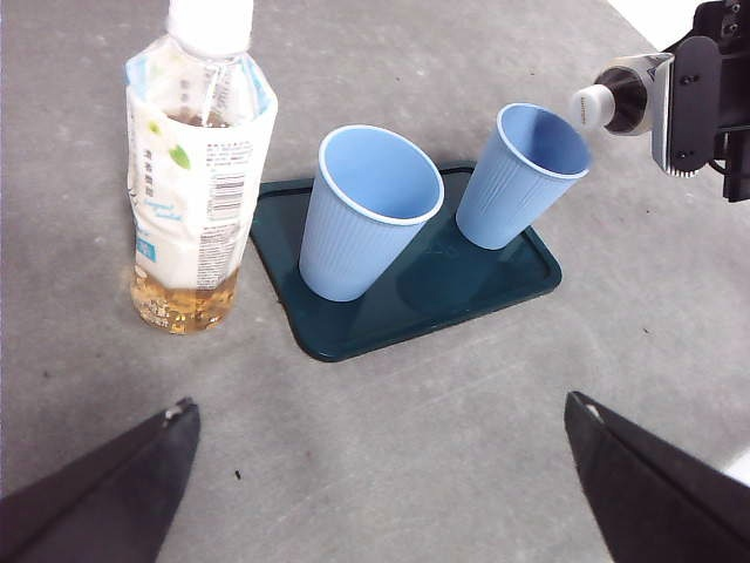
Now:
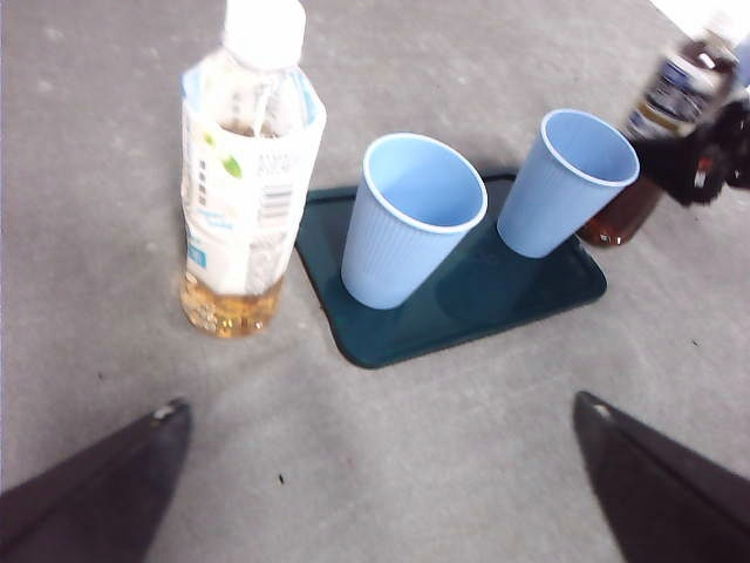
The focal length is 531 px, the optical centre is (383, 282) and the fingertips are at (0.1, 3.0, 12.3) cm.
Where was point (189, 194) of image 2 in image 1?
[136, 185]
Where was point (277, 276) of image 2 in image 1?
[231, 269]
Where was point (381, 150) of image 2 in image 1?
[336, 142]
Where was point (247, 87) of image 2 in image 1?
[195, 75]
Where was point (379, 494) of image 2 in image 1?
[338, 486]
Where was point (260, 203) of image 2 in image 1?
[211, 194]
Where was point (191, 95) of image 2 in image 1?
[136, 83]
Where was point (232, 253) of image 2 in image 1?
[183, 246]
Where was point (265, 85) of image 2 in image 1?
[211, 72]
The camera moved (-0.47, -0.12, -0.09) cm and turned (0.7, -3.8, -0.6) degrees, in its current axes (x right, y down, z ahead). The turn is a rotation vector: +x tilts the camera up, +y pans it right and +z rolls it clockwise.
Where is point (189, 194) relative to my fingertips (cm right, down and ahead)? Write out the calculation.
Same point in image 1: (136, 185)
Lens distortion: small
Without the rotation = (136, 185) rotated by (-0.7, 3.8, 0.6) degrees = (179, 192)
Disparity in x = 179 - 189 = -10 px
Pixels from centre = 179 - 383 = -204 px
Depth = (focal length * move right - pixels from centre * move ahead) / disparity = (531 * (-0.47) - (-204) * (-0.09)) / (-10) = (-249.57 - 18.36) / (-10) = -267.93 / (-10) = 26.8 cm
Right of the camera = (x - centre x) * depth / focal length = (189 - 383) * 26.8 / 531 = -9.8 cm
Down from the camera = (y - centre y) * depth / focal length = (194 - 282) * 26.8 / 531 = -4.4 cm
Offset = (right, down, depth) - fingertips = (-9.8, -4.4, 26.8) - (0.1, 3.0, 12.3) = (-9.9, -7.4, 14.5) cm
Would closing now pinch that exact spot? no
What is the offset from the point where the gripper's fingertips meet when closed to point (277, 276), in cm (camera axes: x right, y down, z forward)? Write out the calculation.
Same point in image 1: (231, 269)
Lens distortion: small
Without the rotation = (231, 269) rotated by (-0.7, 3.8, 0.6) degrees = (269, 274)
Disparity in x = 269 - 277 = -8 px, too small to triangulate
Depth ≈ 31.9 cm
Right of the camera = (x - centre x) * depth / focal length = (277 - 383) * 31.9 / 531 = -6.4 cm
Down from the camera = (y - centre y) * depth / focal length = (276 - 282) * 31.9 / 531 = -0.4 cm
Offset = (right, down, depth) - fingertips = (-6.4, -0.4, 31.9) - (0.1, 3.0, 12.3) = (-6.5, -3.4, 19.6) cm
Would closing now pinch that exact spot? no
